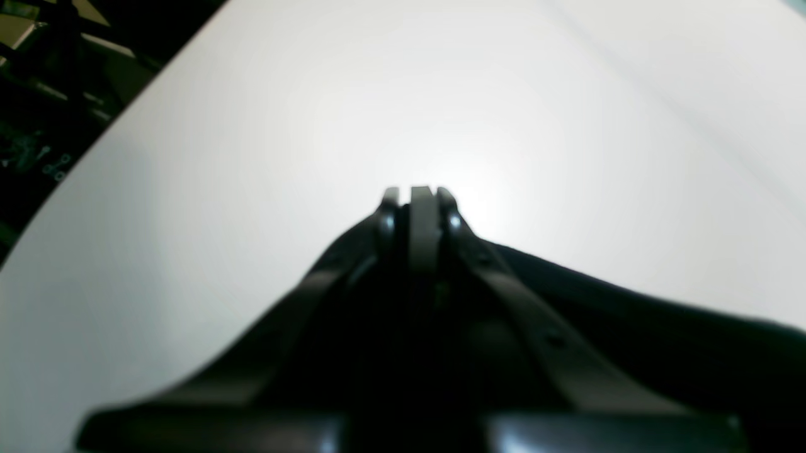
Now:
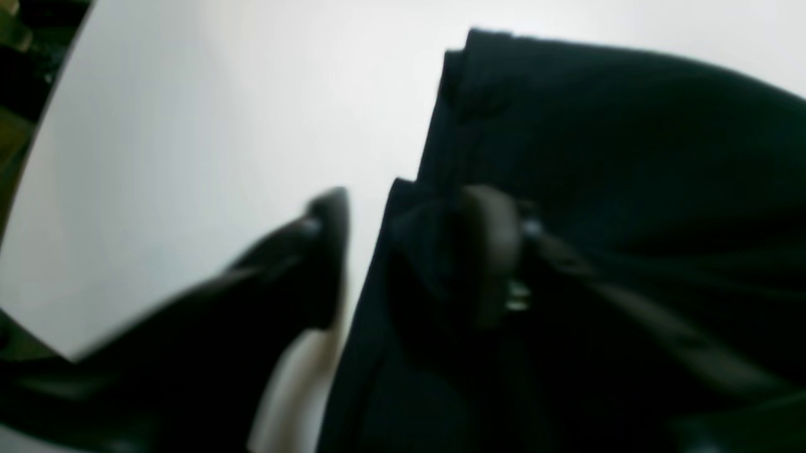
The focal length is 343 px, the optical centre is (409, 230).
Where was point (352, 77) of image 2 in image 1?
[271, 279]
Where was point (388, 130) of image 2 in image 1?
hidden
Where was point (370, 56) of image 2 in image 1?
[288, 264]
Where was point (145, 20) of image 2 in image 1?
[105, 204]
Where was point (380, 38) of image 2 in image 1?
[298, 250]
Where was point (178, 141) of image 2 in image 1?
[105, 318]
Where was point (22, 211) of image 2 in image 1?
out of view
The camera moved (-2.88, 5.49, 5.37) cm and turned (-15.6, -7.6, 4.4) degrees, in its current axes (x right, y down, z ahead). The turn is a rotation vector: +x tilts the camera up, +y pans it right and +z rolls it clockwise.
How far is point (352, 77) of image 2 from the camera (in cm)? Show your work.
Match in image 1: (271, 279)
Lens distortion: small
Corrected for the turn = (271, 279) rotated by (15.6, 7.6, -4.4) degrees = (323, 193)
Shift in y = 193 − 77 = 116 px
Pixels from centre = 193 − 230 = -37 px
Depth = (focal length × move down − pixels from centre × move ahead) ÷ shift = (343 × 5.49 − (-37) × 5.37) ÷ 116 = (1883.07 − (-198.69)) ÷ 116 = 2081.76 ÷ 116 = 17.9 cm
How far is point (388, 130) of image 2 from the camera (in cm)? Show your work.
Match in image 1: hidden, so can't triangulate
Depth ≈ 16.9 cm
